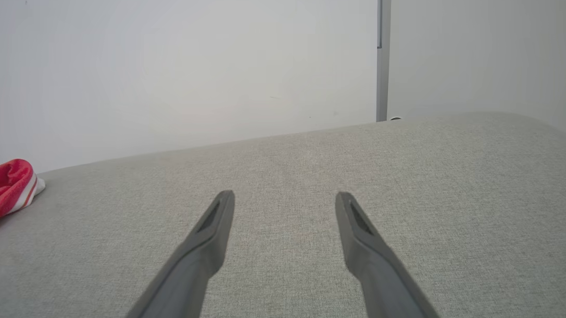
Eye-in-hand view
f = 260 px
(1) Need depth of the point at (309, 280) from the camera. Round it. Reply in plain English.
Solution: Around 21 cm.
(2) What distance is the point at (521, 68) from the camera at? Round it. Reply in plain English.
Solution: Around 60 cm.
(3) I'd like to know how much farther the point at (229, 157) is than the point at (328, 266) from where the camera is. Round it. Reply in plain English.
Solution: The point at (229, 157) is 19 cm farther back.
